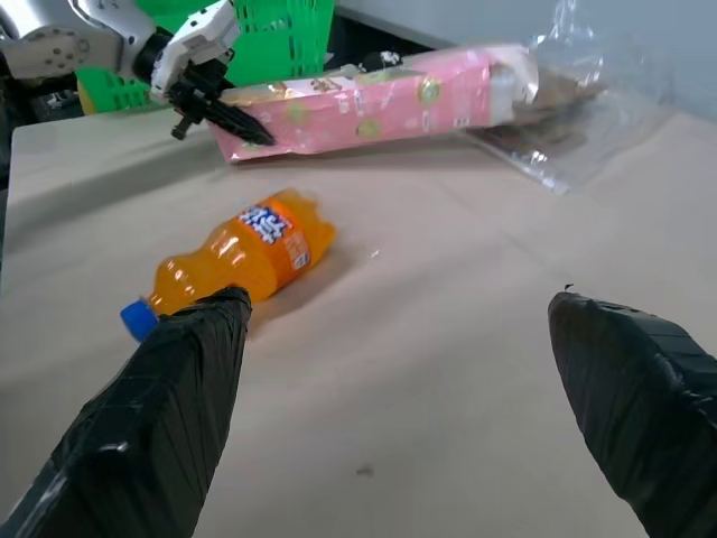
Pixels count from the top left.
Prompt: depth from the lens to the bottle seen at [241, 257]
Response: Approx. 28.5 centimeters.

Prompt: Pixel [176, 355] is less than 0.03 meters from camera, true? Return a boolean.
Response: False

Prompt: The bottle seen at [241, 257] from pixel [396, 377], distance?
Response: Approx. 12.3 centimeters.

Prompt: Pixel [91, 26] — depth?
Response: Approx. 36.2 centimeters.

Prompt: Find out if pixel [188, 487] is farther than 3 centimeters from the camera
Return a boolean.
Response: True

